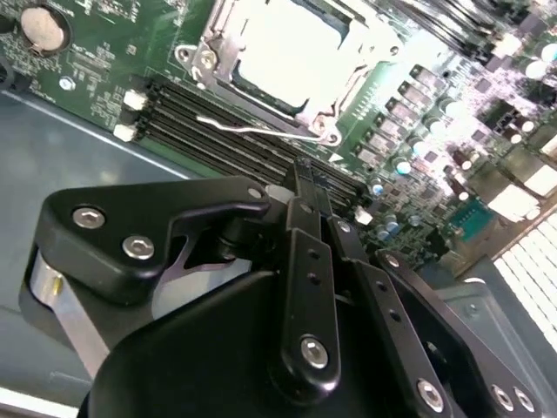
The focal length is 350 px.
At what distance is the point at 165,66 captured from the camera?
185mm

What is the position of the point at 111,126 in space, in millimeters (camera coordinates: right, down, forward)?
(-98, -48, 204)

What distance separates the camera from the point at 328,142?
8.04 inches

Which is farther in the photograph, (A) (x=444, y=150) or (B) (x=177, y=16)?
(A) (x=444, y=150)

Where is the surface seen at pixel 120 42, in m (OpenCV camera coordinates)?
(-0.082, -0.086, 0.179)

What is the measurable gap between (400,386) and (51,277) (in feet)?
0.24

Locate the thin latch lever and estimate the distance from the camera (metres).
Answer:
[251,129], 0.201 metres

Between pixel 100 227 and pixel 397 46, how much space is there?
0.545 ft

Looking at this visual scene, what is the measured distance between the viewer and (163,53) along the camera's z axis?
181 millimetres

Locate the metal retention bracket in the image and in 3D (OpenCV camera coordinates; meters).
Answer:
(204, 59), at (-0.038, -0.076, 0.177)

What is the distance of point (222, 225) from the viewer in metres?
0.11

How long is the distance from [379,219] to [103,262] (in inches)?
7.79

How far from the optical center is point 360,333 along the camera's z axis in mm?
82

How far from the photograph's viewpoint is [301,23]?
164 millimetres

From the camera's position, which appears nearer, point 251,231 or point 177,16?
point 251,231

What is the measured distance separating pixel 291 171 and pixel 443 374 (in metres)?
0.09

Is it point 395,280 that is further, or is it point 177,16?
point 177,16

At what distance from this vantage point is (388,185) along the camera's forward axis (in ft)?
0.72

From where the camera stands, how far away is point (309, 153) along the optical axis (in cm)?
21.1
